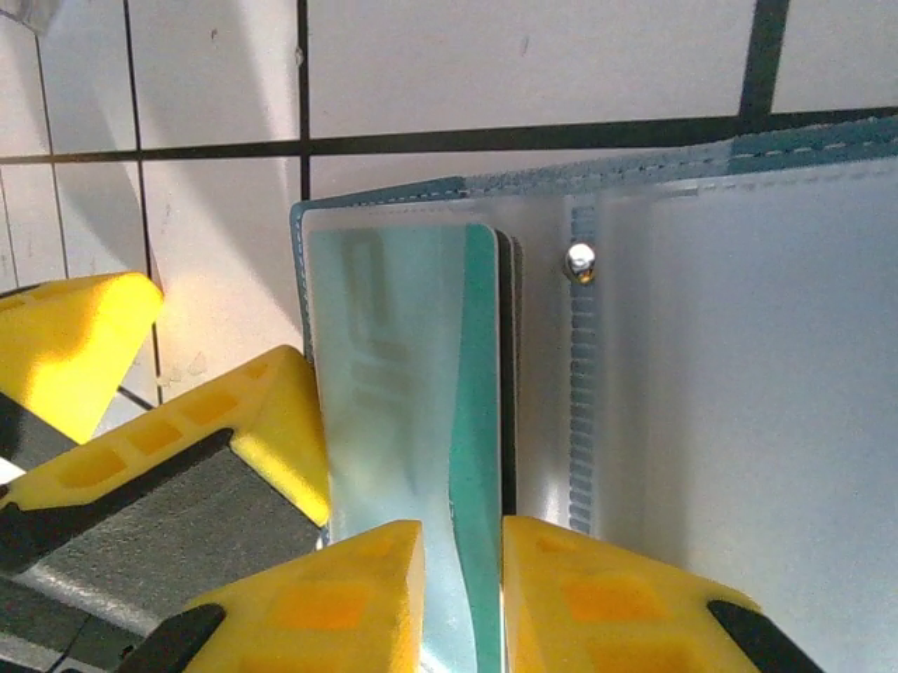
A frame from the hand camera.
The arm nudges the small metal stud at 578,260 directly toward the thin teal plastic credit card at 400,379. In which image direction does the small metal stud at 578,260 move, left or right?
Left.
Splitting the picture with one vertical line so the thin teal plastic credit card at 400,379 and the small metal stud at 578,260 land on different sides, which side gets the small metal stud at 578,260: right or left?
Right.
After a quarter turn clockwise of the image, which of the small metal stud at 578,260 or the thin teal plastic credit card at 400,379 lies closer to the right edge?
The small metal stud.
Which way should the camera turn, right or left, for the card holder at 758,393 to leave the frame before whatever is at the centre of the current view does?
Left.
